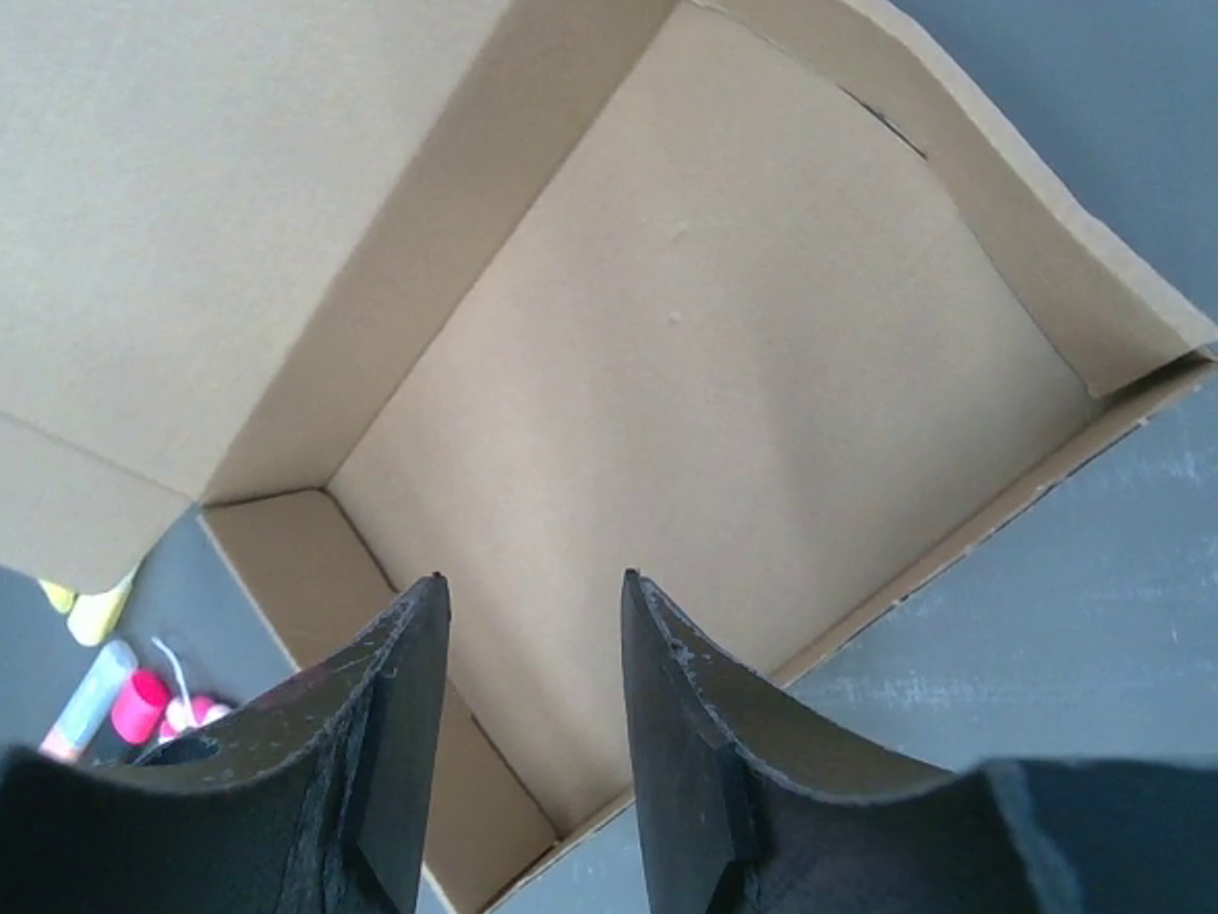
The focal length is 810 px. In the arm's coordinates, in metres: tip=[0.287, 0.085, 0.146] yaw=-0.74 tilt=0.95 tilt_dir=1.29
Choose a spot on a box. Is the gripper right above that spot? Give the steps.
Box: pixel (709, 299)
Going straight down, the gripper lands at: (756, 526)
Offset right in the picture: about -0.016 m
Offset up in the picture: about 0.074 m
Picture right, in the arm's axes = (cos(yaw), sin(yaw)) = (cos(-0.74), sin(-0.74)) = (0.738, -0.674)
Picture up, in the arm's axes = (-sin(yaw), cos(yaw)) = (0.674, 0.738)
Move = offset right * picture right + offset up * picture up = -0.016 * (0.738, -0.674) + 0.074 * (0.674, 0.738) = (0.038, 0.065) m
Goal = tip + move = (0.287, 0.085) + (0.038, 0.065) = (0.325, 0.150) m
Length of the move = sqrt(0.038^2 + 0.065^2) = 0.075 m
Lined up (within 0.02 m)? 0.075 >= 0.02, so no
